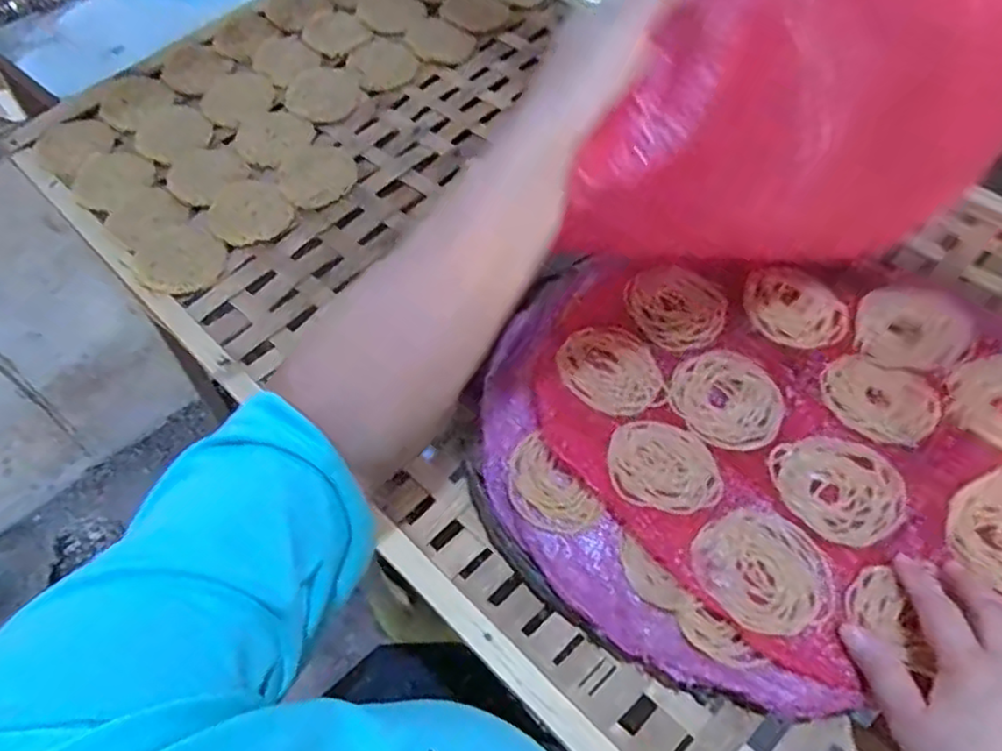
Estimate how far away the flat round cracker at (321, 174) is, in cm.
66.3
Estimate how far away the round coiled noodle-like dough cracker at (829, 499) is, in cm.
44.4
